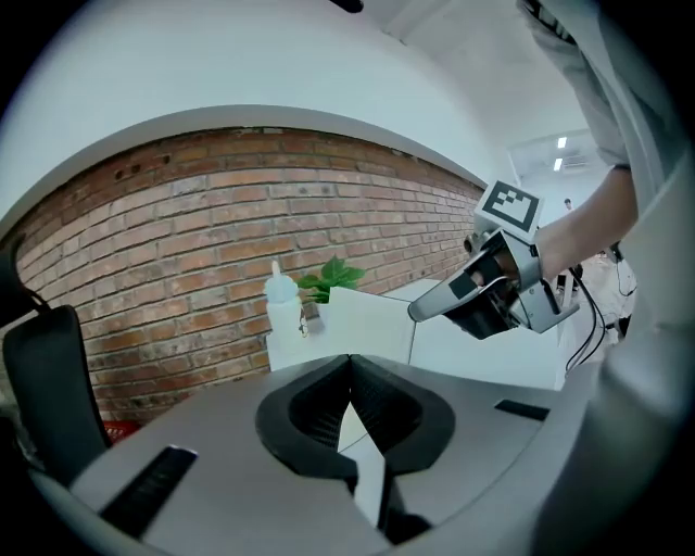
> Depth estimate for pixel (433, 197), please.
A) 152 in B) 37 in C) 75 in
B)
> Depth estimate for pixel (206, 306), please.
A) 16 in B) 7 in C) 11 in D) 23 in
A)
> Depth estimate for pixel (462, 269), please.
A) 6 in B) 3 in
A)
